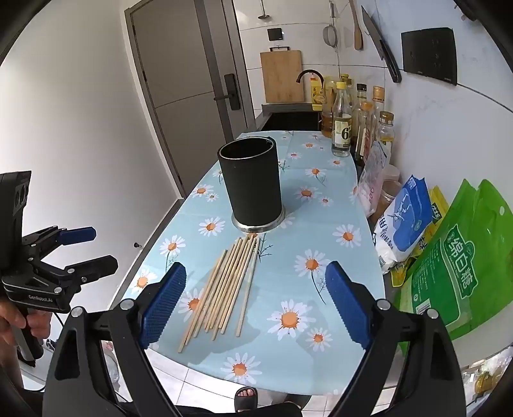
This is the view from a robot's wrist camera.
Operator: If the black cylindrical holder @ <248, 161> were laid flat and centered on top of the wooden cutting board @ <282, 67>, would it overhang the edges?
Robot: No.
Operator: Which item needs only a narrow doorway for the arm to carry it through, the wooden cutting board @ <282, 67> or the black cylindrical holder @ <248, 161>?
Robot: The black cylindrical holder.
